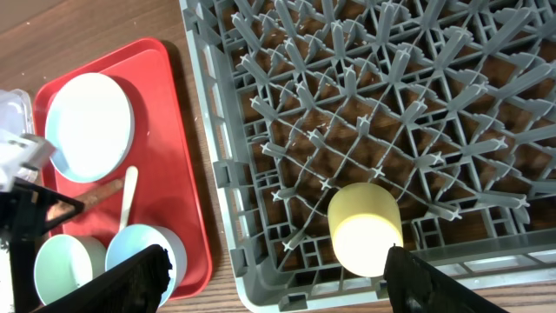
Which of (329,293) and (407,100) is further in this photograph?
(407,100)

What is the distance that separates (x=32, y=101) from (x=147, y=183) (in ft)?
1.034

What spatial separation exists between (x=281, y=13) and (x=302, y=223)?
26.2 centimetres

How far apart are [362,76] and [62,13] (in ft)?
1.879

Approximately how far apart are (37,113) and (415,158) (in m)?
0.634

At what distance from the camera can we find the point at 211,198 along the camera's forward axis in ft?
1.366

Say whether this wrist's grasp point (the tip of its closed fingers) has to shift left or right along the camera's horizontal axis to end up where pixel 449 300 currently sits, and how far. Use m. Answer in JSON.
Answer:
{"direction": "right", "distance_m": 0.039}

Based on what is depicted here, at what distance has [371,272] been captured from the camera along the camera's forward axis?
8.90 inches

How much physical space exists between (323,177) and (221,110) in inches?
6.14

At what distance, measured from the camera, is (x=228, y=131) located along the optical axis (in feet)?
1.143

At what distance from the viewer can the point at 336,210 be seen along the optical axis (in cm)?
26.5

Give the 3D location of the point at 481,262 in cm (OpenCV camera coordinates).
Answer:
(19.3, 9.9, 26.0)

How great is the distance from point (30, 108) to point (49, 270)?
11.98 inches

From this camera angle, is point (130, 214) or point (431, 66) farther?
point (130, 214)

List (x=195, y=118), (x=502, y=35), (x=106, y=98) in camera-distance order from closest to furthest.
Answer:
1. (x=502, y=35)
2. (x=195, y=118)
3. (x=106, y=98)

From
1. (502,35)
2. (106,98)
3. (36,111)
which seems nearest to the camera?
(502,35)

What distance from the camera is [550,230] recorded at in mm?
293

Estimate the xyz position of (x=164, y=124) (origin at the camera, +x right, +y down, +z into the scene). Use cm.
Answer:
(-17.5, -5.0, 44.6)

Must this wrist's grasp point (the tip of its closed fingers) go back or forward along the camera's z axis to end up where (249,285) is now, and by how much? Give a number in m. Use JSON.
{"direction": "forward", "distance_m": 0.204}

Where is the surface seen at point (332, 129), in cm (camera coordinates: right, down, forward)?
(7.6, -3.5, 37.2)

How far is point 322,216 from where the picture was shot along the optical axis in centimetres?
36.2

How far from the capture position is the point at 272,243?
0.373 meters

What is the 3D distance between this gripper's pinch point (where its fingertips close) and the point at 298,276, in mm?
284

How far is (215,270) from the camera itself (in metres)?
0.407

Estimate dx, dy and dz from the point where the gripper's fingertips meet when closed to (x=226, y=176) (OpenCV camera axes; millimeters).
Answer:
(-56, -12, 229)

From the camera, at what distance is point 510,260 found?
252 mm
